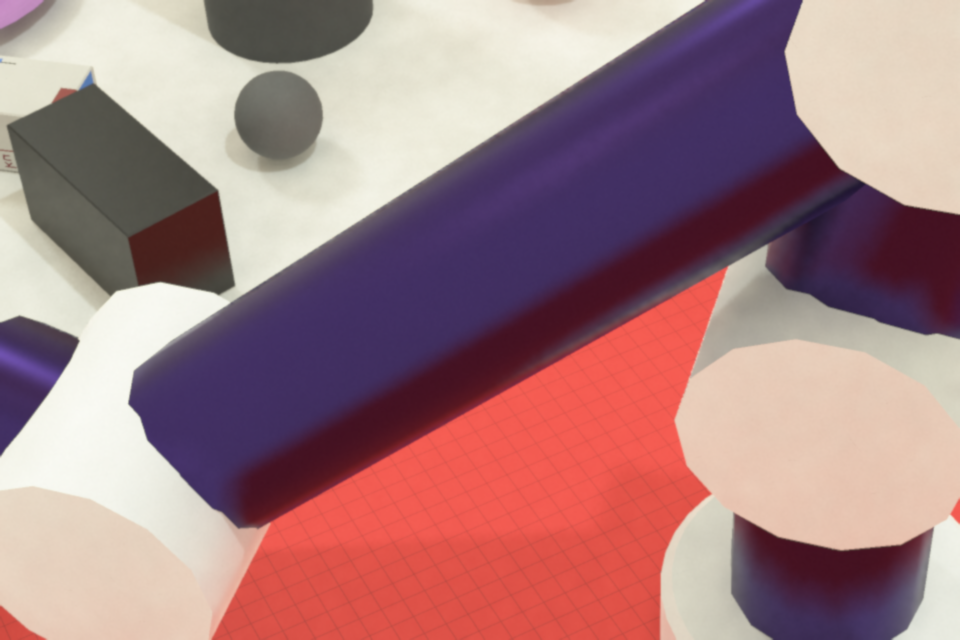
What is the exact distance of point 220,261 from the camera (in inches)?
36.90

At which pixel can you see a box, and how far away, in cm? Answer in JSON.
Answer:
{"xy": [119, 197], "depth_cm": 91.1}

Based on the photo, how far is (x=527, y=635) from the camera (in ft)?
2.632

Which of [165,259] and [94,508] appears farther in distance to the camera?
[165,259]

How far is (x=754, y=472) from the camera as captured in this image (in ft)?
2.194

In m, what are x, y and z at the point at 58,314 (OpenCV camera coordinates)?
(-0.190, -0.002, 0.946)

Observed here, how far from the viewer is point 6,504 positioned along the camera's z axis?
68.6cm

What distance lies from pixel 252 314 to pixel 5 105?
0.371 meters

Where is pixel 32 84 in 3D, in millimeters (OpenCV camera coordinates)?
(-216, -113, 1009)

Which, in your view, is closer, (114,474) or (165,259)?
(114,474)

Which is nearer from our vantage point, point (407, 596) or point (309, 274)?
point (309, 274)

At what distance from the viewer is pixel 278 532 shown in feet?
2.776

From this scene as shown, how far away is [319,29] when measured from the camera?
3.496 feet

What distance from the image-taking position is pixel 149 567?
2.247 feet

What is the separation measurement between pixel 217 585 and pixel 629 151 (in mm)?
212

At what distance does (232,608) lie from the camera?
0.819 metres

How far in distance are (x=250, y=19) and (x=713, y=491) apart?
0.472 metres

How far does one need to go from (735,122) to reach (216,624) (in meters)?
0.258
